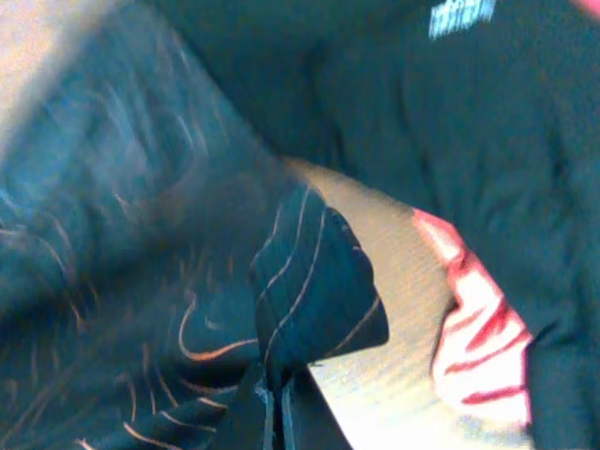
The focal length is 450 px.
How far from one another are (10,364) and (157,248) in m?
0.142

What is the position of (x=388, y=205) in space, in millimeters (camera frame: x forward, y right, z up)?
(347, 67, 15)

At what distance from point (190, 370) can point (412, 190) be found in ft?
0.670

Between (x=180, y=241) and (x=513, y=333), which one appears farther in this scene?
(x=180, y=241)

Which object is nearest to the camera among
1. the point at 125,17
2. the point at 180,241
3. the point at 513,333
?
the point at 513,333

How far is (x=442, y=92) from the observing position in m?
0.322

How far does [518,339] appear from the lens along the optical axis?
0.309 m

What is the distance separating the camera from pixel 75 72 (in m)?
0.379

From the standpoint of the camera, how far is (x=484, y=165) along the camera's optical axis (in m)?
0.313

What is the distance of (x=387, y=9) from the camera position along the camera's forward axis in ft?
1.112

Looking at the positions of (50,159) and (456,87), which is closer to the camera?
(456,87)

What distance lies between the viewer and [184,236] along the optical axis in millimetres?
343

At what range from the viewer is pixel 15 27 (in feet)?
1.312

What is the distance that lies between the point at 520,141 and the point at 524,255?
0.076 metres

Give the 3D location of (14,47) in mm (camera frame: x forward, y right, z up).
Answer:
(396, -262, 163)

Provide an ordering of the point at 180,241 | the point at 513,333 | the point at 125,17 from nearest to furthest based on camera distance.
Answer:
1. the point at 513,333
2. the point at 180,241
3. the point at 125,17

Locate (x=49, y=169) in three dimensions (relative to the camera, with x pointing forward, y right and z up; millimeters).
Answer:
(355, -205, 45)

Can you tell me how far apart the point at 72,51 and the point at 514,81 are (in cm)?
36.0

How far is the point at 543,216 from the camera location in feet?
0.989

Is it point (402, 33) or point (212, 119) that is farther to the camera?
point (212, 119)

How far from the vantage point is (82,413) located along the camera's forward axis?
0.311 meters

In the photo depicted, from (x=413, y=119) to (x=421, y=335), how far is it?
0.155 metres
